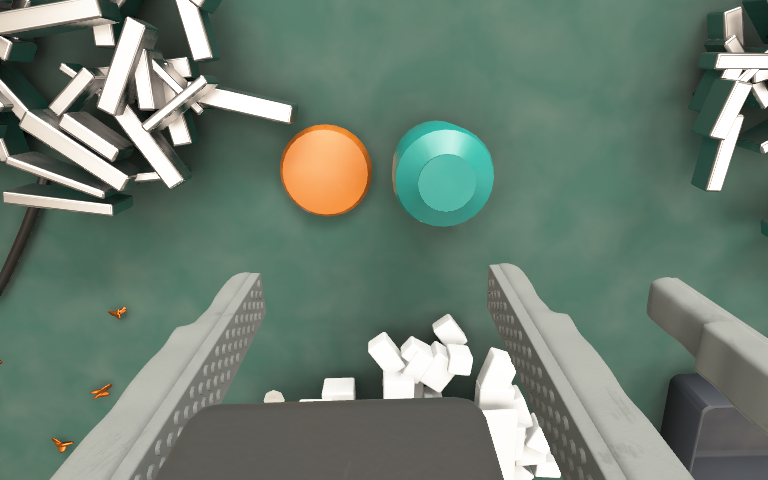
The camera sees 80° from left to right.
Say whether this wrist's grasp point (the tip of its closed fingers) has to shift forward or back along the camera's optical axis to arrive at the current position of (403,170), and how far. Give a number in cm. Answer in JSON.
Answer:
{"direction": "forward", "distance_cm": 11.0}

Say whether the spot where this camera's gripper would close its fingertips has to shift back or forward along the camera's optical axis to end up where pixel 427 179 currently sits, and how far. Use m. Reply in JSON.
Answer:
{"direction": "forward", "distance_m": 0.103}

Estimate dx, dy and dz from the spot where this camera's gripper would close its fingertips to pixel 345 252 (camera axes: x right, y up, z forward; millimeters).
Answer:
(-27, 8, 197)

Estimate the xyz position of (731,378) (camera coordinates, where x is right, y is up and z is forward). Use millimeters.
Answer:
(105, -42, 140)

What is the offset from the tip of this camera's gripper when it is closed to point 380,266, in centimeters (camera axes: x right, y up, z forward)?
(0.0, -0.3, 20.1)

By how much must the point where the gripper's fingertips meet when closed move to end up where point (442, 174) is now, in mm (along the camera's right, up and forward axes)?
(37, 56, 102)

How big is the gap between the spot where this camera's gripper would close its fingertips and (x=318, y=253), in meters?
0.204

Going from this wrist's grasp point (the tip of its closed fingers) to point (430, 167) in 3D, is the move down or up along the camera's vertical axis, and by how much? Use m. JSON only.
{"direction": "up", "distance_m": 0.060}

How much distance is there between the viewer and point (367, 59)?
0.319 metres

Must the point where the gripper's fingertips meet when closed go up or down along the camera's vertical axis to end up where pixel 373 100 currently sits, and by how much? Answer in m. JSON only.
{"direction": "up", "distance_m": 0.117}

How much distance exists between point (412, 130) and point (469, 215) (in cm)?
7.4

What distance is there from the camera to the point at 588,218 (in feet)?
1.165

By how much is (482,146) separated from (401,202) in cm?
5.9

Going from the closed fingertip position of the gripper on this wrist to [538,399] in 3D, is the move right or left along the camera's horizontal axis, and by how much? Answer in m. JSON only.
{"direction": "right", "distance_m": 0.040}

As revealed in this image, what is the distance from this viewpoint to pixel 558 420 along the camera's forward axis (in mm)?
97

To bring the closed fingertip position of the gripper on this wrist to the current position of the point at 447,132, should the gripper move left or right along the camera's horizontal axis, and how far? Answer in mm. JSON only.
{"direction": "right", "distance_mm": 41}

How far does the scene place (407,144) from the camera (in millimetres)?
280

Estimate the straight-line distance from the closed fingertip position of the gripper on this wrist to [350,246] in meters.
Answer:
0.197

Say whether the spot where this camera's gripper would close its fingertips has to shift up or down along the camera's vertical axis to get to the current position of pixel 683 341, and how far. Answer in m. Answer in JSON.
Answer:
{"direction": "down", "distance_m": 0.019}

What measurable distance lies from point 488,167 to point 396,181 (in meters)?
0.056
